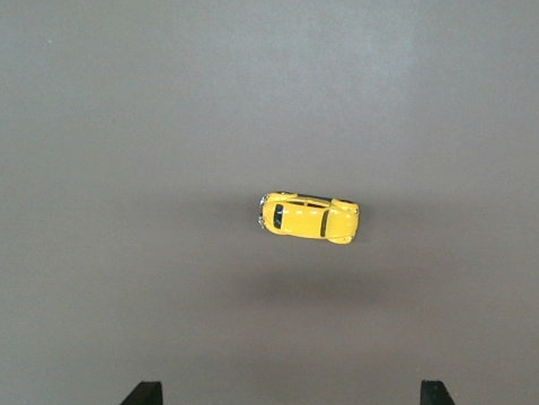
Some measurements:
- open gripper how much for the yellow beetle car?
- approximately 4.6 centimeters
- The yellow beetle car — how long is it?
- approximately 10.5 centimeters
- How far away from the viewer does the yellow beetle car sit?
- approximately 45.8 centimeters
